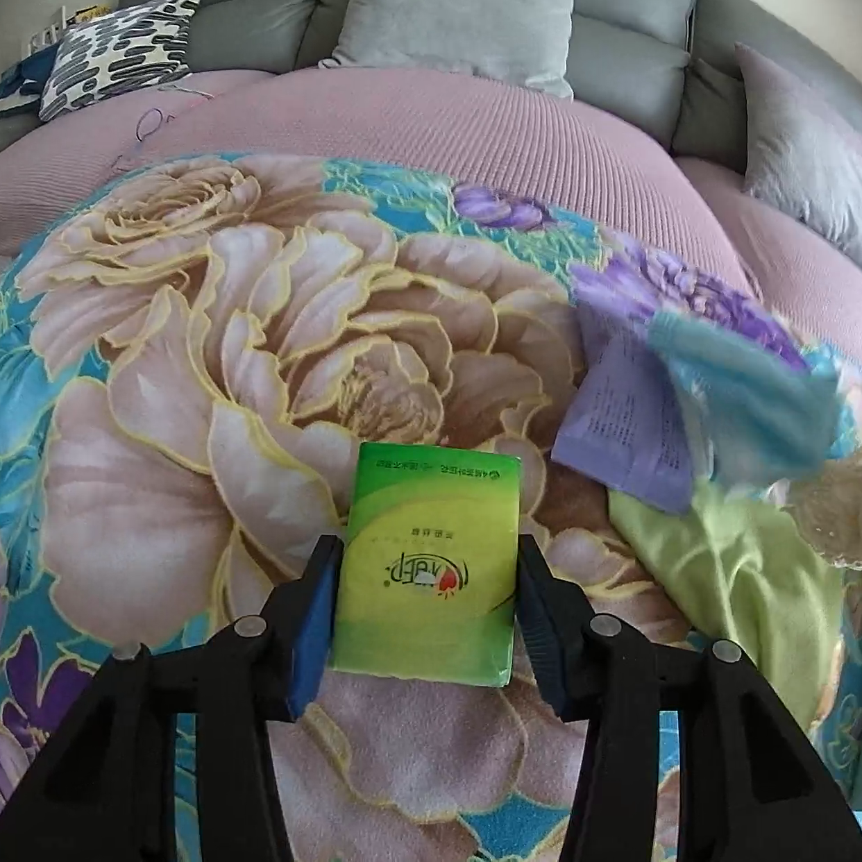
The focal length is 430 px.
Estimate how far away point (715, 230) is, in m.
0.335
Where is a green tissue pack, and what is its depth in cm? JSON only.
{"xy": [427, 556], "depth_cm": 10.4}
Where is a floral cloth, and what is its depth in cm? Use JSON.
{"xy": [215, 375], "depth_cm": 15.2}
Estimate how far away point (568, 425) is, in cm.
14.5
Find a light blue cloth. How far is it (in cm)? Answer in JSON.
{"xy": [743, 391], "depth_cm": 11.9}
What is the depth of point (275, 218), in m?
0.211
